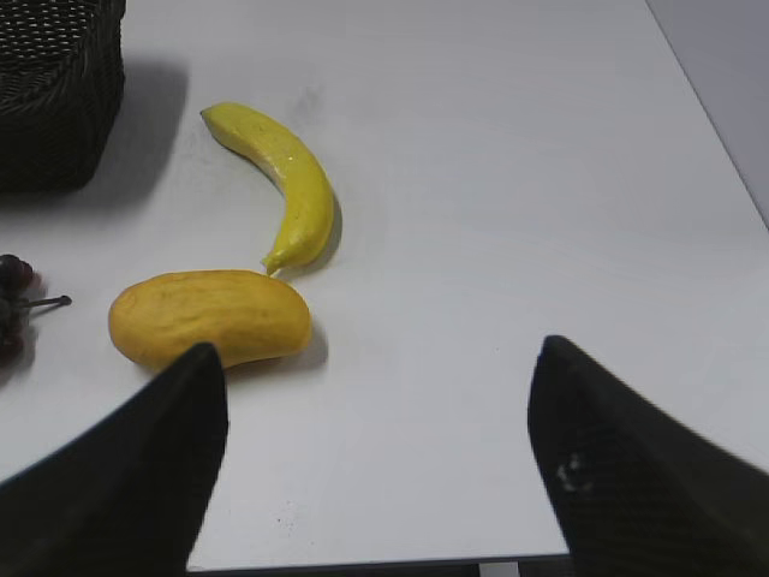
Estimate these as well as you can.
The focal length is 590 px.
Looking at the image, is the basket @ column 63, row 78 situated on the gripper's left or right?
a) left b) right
a
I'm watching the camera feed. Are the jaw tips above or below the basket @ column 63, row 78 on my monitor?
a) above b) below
b
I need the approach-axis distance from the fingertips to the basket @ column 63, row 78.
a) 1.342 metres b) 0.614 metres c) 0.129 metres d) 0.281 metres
d
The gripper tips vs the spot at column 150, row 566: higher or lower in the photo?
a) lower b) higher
b
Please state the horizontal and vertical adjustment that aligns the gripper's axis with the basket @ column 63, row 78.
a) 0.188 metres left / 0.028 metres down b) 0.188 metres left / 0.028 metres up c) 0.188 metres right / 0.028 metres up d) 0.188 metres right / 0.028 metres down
b
